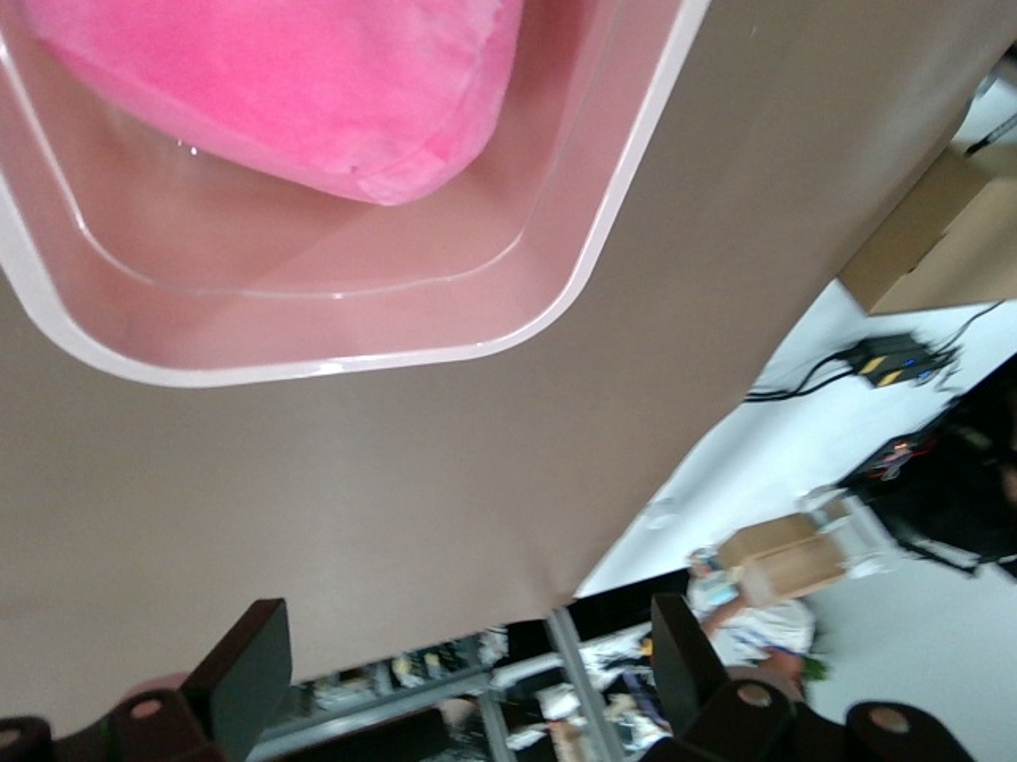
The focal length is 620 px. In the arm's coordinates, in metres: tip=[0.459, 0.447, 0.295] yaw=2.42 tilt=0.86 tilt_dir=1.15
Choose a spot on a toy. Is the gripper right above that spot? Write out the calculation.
Toy: at (304, 89)
Going straight down, the gripper lands at: (331, 151)
Gap right in the picture ≈ -0.005 m
Gap up in the picture ≈ 0.029 m
Picture right, in the arm's axes = (cos(yaw), sin(yaw)) = (cos(2.42), sin(2.42)) = (-0.751, 0.661)
Picture up, in the arm's axes = (-sin(yaw), cos(yaw)) = (-0.661, -0.751)
Move = gap right × picture right + gap up × picture up = -0.005 × (-0.751, 0.661) + 0.029 × (-0.661, -0.751) = (-0.015, -0.025) m
Target = tip + move = (0.459, 0.447) + (-0.015, -0.025) = (0.444, 0.422) m
Distance to move = √((-0.015)² + (-0.025)²) = 0.029 m
Lined up (within 0.02 m)? 0.029 ≥ 0.02, so no
